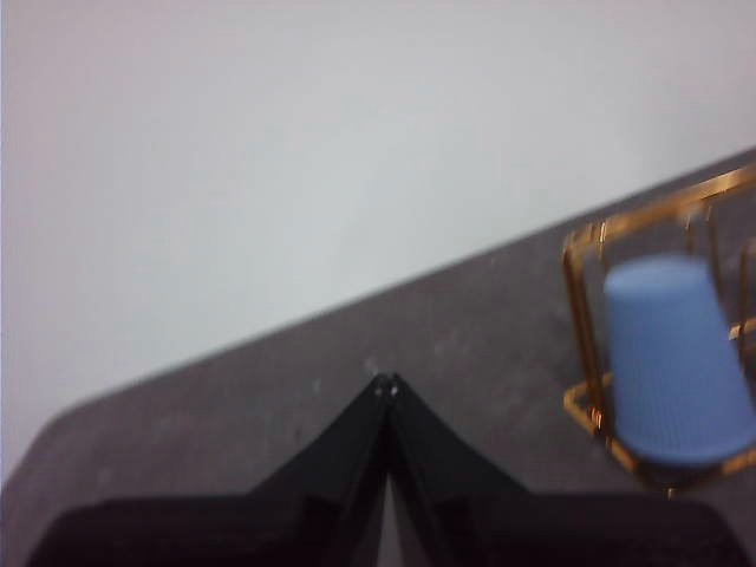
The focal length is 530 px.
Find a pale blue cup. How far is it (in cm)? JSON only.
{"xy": [683, 404], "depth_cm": 31.5}
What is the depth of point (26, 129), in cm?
66.8
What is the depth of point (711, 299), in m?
0.309
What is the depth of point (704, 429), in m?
0.313
